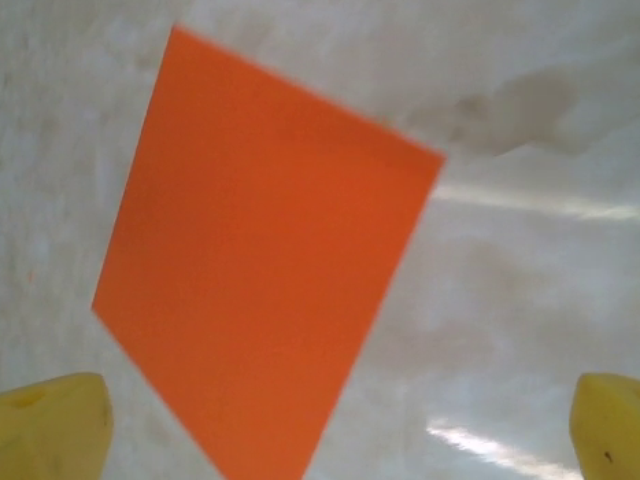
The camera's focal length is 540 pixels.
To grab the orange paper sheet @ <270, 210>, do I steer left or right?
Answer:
Left
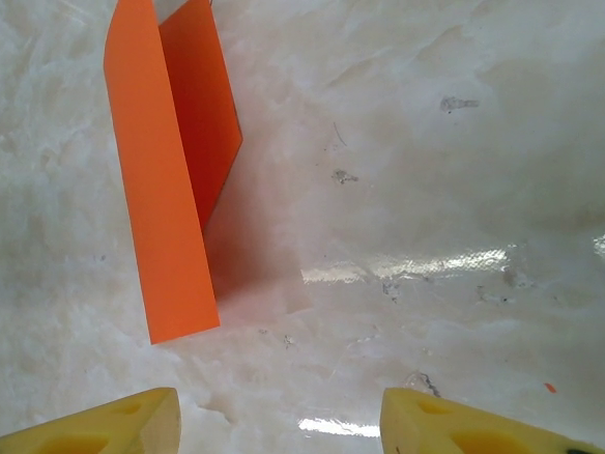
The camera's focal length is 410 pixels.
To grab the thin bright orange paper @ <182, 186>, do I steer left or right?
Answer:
Left
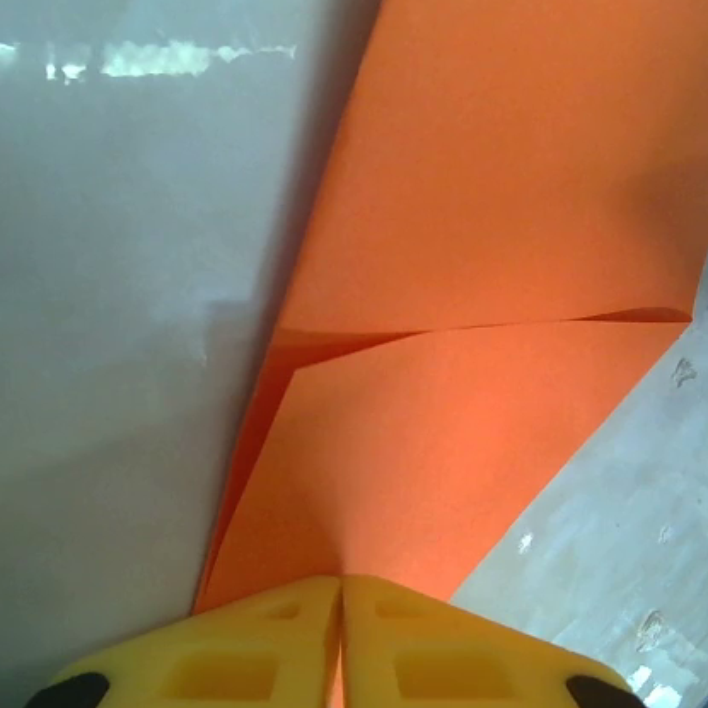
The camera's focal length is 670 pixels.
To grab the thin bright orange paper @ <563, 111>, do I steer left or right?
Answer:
Right
